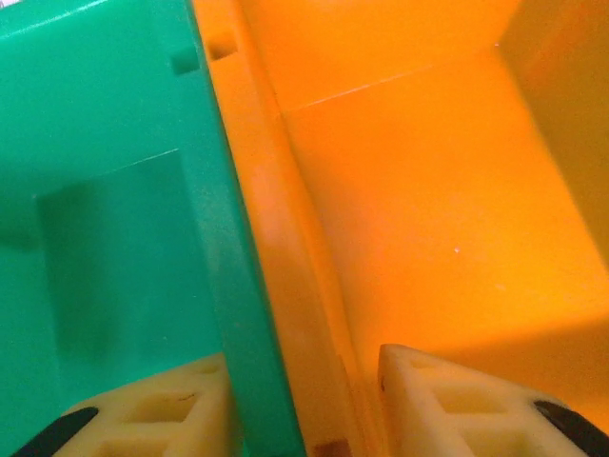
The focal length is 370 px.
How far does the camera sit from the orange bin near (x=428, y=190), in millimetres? ~149mm
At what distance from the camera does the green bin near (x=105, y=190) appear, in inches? ~6.6in
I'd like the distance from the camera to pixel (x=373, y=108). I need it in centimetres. ~15.9cm
